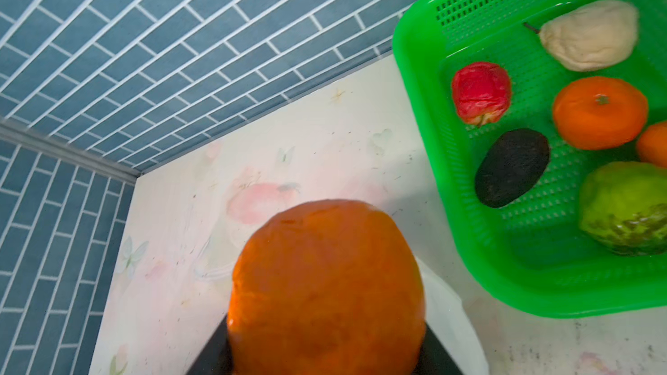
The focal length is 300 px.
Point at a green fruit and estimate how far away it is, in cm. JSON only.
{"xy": [641, 206], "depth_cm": 24.3}
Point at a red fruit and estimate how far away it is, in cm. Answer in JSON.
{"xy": [481, 92], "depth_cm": 36.2}
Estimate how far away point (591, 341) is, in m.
0.279
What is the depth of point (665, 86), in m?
0.317
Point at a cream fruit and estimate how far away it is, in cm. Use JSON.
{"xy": [589, 33], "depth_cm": 32.2}
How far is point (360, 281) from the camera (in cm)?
7.2
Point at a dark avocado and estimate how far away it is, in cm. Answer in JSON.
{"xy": [510, 168], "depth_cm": 32.0}
